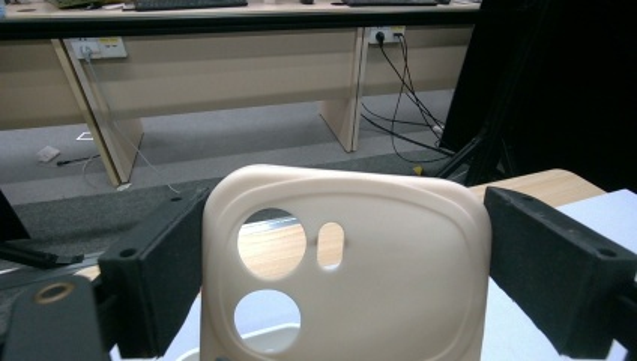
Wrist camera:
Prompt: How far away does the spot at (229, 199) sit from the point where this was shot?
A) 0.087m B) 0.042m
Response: A

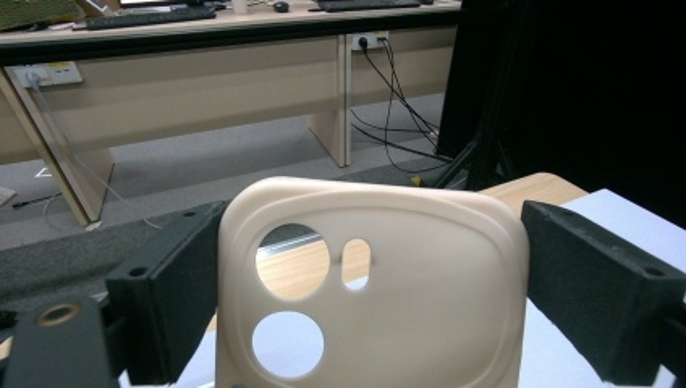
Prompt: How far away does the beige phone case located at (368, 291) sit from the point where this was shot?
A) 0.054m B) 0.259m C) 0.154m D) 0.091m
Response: D

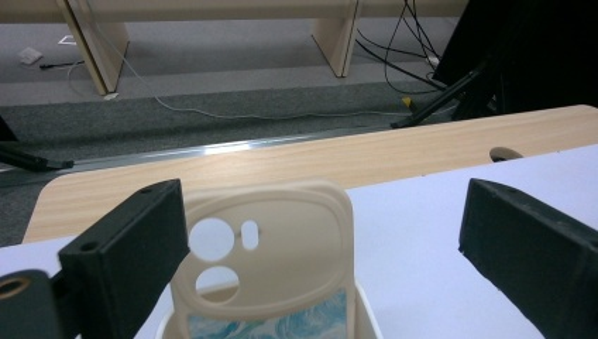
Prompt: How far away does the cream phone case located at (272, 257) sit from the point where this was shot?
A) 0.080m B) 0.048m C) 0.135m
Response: C

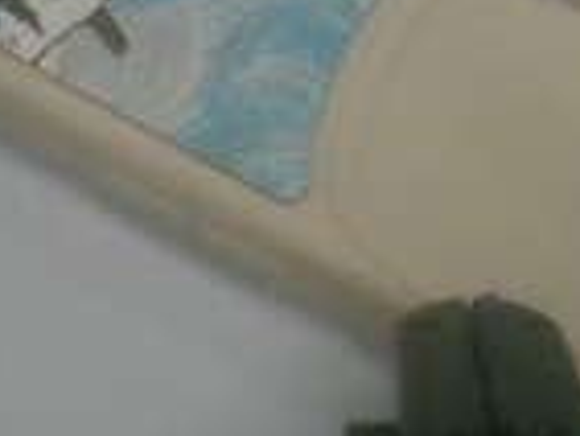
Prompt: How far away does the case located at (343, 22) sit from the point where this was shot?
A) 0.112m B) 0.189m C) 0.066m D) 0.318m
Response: A

